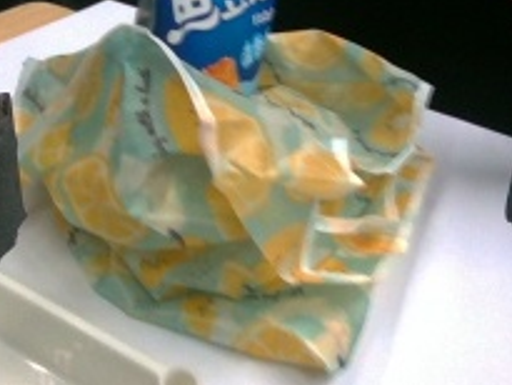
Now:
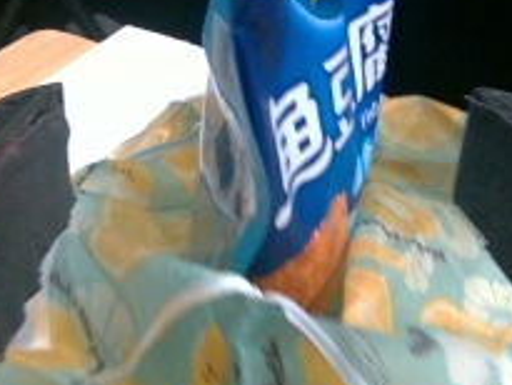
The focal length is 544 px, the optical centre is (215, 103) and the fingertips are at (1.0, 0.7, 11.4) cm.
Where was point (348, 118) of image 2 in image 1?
[235, 3]
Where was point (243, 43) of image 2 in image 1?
out of view
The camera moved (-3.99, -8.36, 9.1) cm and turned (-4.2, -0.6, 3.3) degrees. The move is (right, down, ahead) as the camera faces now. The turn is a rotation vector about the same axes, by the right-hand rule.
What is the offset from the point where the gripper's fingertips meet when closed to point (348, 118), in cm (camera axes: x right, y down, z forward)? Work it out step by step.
Match in image 1: (235, 3)
Lens distortion: small
Without the rotation = (235, 3) rotated by (4.2, 0.6, -3.3) degrees = (234, -40)
Disparity in y = -40 - 118 = -158 px
Pixels from centre = -40 - 103 = -143 px
Depth = (focal length × move down - pixels from centre × move ahead) / disparity = (544 × (-8.36) - (-143) × 9.1) / (-158) = (-4547.84 - (-1301.3)) / (-158) = -3246.54 / (-158) = 20.5 cm
Right of the camera = (x - centre x) × depth / focal length = (348 - 215) × 20.5 / 544 = 5.0 cm
Down from the camera = (y - centre y) × depth / focal length = (118 - 103) × 20.5 / 544 = 0.6 cm
From the fingertips = (right, down, depth) - fingertips = (5.0, 0.6, 20.5) - (1.0, 0.7, 11.4) = (4.0, -0.1, 9.1) cm
Between the fingers? no
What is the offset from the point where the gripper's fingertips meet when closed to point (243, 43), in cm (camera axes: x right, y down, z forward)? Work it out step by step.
Match in image 1: out of view, so can't triangulate
Estimated depth ≈ 13.4 cm
Right of the camera = (x - centre x) × depth / focal length = (243 - 215) × 13.4 / 544 = 0.7 cm
Down from the camera = (y - centre y) × depth / focal length = (43 - 103) × 13.4 / 544 = -1.5 cm
From the fingertips = (right, down, depth) - fingertips = (0.7, -1.5, 13.4) - (1.0, 0.7, 11.4) = (-0.3, -2.2, 2.0) cm
Between the fingers? no
